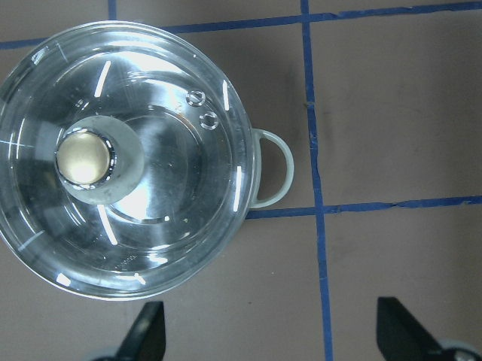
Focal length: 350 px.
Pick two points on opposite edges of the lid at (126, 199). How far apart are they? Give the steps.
Actual size ~ 23.9 cm
Opposite edges: (126, 22), (126, 298)
Size in the image = 298 - 22 = 276 px
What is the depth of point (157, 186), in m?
0.377
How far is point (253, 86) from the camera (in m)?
0.429
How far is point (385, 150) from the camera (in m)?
0.424
